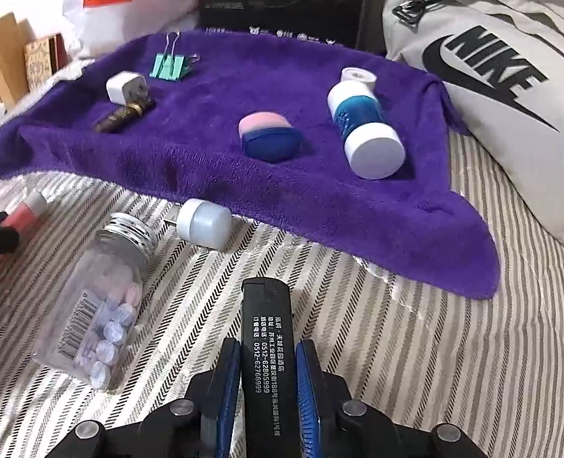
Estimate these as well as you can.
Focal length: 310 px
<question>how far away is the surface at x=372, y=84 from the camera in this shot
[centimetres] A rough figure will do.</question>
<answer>23 cm</answer>
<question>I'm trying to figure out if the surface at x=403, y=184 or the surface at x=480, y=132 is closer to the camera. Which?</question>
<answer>the surface at x=403, y=184</answer>
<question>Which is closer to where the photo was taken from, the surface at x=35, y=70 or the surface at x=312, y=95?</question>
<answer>the surface at x=312, y=95</answer>
